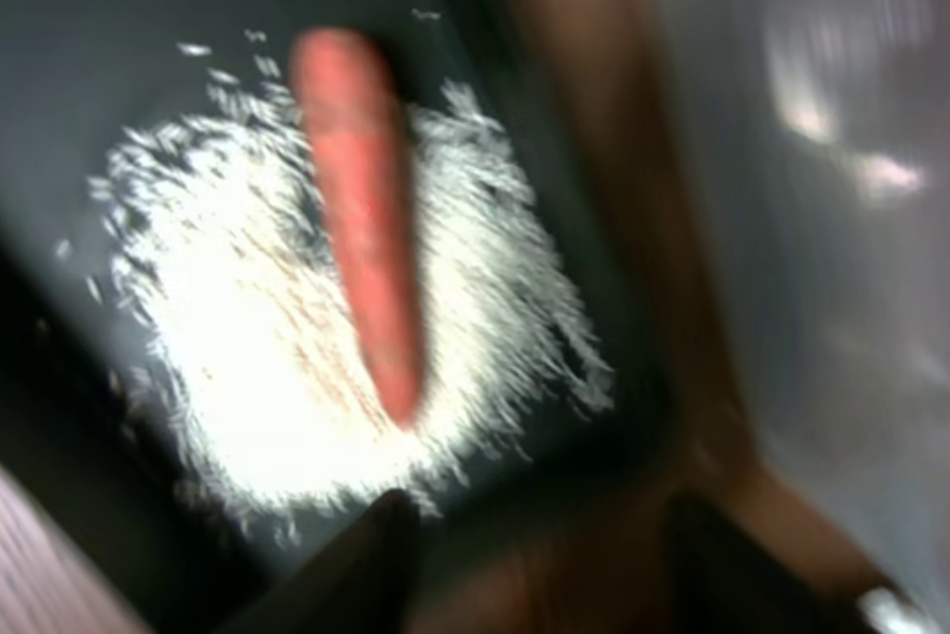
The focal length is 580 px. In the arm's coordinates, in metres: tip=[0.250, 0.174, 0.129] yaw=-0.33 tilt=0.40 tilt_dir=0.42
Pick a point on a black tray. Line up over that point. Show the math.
Black tray: pixel (75, 73)
Where the gripper would land: (429, 344)
Offset right in the image ≈ -0.106 m
Offset up in the image ≈ 0.091 m
Image right, in the arm's axes = (cos(yaw), sin(yaw)) = (cos(-0.33), sin(-0.33)) = (0.946, -0.324)
Image up, in the arm's axes = (-sin(yaw), cos(yaw)) = (0.324, 0.946)
Move = offset right × image right + offset up × image up = -0.106 × (0.946, -0.324) + 0.091 × (0.324, 0.946) = (-0.071, 0.120) m
Target = tip + move = (0.250, 0.174) + (-0.071, 0.120) = (0.179, 0.294) m
Length of the move = √((-0.071)² + 0.120²) = 0.139 m
Lined up to begin with (within 0.02 m)? 0.139 ≥ 0.02, so no
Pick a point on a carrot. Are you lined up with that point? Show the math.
Carrot: pixel (342, 78)
Where the gripper would land: (429, 344)
Offset right in the image ≈ -0.027 m
Offset up in the image ≈ 0.087 m
Image right, in the arm's axes = (cos(yaw), sin(yaw)) = (cos(-0.33), sin(-0.33)) = (0.946, -0.324)
Image up, in the arm's axes = (-sin(yaw), cos(yaw)) = (0.324, 0.946)
Move = offset right × image right + offset up × image up = -0.027 × (0.946, -0.324) + 0.087 × (0.324, 0.946) = (0.003, 0.091) m
Target = tip + move = (0.250, 0.174) + (0.003, 0.091) = (0.253, 0.265) m
Length of the move = √(0.003² + 0.091²) = 0.091 m
Lined up (within 0.02 m)? 0.091 ≥ 0.02, so no
